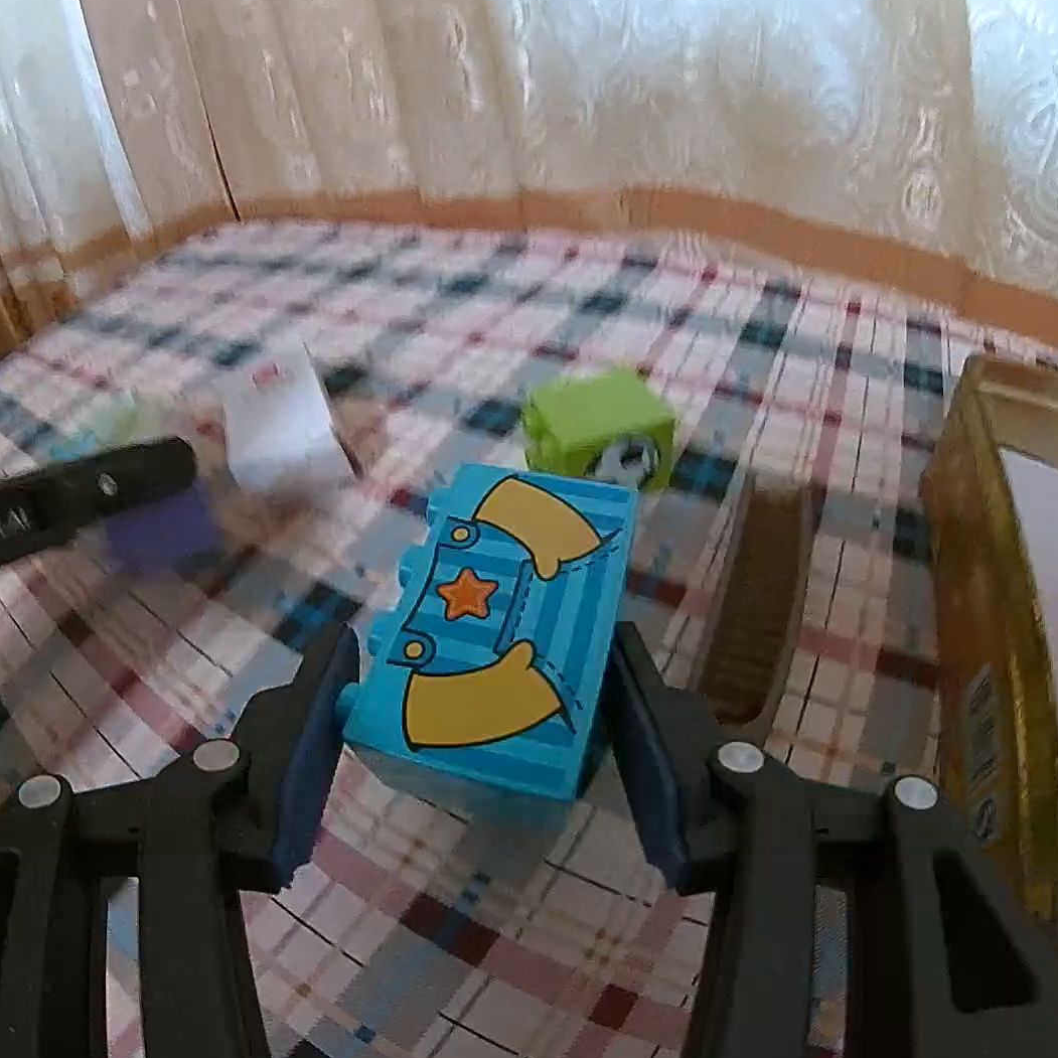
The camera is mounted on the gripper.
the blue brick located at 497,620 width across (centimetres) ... 3.8
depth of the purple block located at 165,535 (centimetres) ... 18.6
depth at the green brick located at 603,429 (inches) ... 7.3
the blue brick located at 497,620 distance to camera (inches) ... 4.1
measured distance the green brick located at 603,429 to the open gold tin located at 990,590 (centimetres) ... 12.3
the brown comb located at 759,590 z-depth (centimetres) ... 15.1
